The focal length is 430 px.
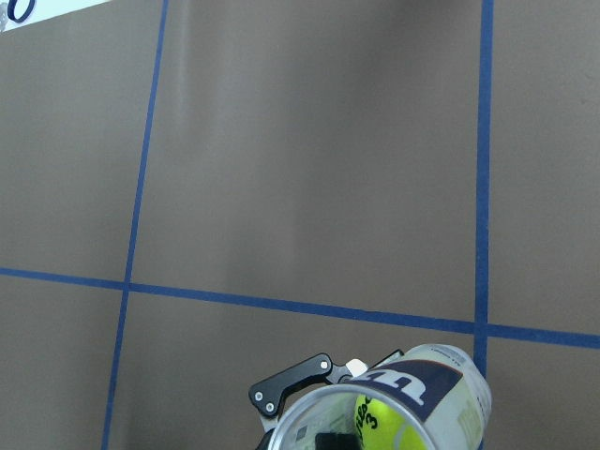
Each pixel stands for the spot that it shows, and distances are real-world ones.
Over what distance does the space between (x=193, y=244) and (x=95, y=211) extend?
174 mm

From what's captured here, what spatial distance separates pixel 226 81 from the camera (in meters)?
0.514

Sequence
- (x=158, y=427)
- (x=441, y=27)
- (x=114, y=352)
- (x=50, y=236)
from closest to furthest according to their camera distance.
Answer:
(x=441, y=27), (x=158, y=427), (x=114, y=352), (x=50, y=236)

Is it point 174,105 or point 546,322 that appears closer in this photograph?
point 546,322

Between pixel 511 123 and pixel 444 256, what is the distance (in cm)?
12.8

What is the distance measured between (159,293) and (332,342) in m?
0.221

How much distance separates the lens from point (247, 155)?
1.587 ft

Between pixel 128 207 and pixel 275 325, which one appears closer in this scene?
pixel 275 325

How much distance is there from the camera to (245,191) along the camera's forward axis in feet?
1.568

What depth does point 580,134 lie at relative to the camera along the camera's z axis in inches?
13.64

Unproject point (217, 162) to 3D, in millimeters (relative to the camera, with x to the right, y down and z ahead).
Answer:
(-95, -70, 500)

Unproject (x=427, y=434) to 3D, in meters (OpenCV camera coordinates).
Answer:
(0.051, 0.085, 0.174)

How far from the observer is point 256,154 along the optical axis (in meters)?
0.479

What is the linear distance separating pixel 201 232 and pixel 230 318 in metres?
0.105

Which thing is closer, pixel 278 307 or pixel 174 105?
pixel 278 307

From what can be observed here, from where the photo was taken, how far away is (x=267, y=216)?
1.511ft

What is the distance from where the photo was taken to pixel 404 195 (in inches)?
15.76

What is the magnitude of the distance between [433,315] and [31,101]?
2.218 feet

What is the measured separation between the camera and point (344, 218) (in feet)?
1.386

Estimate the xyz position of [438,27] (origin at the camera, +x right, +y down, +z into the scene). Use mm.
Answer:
(132, -187, 411)

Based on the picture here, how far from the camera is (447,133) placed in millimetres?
392

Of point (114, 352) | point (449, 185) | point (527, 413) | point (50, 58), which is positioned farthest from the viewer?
point (50, 58)

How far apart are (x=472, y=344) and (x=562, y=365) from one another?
2.54 inches
